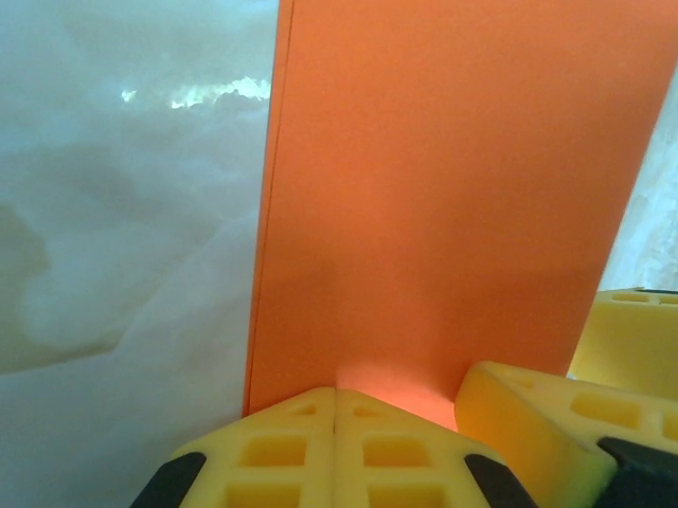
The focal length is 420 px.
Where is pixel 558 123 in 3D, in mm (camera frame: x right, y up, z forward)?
(47, 28, 85)

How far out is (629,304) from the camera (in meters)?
0.122

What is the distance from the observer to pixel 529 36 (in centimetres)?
7.5

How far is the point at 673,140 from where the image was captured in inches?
6.67

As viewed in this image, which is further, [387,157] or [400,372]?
[400,372]

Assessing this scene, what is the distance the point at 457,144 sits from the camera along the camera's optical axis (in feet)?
0.260

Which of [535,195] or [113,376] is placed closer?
[113,376]

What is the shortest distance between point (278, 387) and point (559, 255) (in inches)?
2.79

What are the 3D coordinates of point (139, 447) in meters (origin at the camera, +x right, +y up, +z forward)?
(-0.032, -0.032, 0.069)

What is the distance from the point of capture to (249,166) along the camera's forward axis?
6.4 cm

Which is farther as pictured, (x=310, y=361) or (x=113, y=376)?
(x=310, y=361)

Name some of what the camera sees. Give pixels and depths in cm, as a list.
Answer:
- paper (445, 192): 8.2 cm

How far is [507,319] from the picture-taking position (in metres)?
0.099

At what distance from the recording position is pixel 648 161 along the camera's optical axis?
0.160 meters

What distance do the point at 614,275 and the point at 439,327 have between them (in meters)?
0.132

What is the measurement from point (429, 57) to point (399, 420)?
0.063 meters

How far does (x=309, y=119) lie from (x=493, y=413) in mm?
68

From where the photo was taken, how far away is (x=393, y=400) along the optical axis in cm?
9.7
